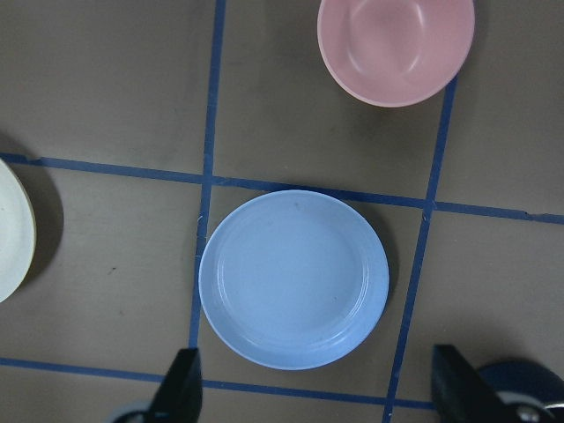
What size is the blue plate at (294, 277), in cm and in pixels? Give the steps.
True size ≈ 20.0 cm
Edge pixels: (199, 280), (388, 280)
Size in pixels = 388 − 199 = 189 px
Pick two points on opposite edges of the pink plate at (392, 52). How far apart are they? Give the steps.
True size ≈ 12.6 cm
Edge pixels: (322, 53), (467, 53)
Size in pixels = 467 − 322 = 145 px
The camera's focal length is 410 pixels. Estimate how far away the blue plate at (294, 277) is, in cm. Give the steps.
Distance from the camera = focal length × true size ÷ size in pixels = 410 × 20.0 ÷ 189 = 43.4 cm
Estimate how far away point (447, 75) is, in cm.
36.4
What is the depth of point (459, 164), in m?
0.431
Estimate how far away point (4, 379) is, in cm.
48.4
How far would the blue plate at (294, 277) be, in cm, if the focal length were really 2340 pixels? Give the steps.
Distance from the camera = focal length × true size ÷ size in pixels = 2340 × 20.0 ÷ 189 = 247.6 cm
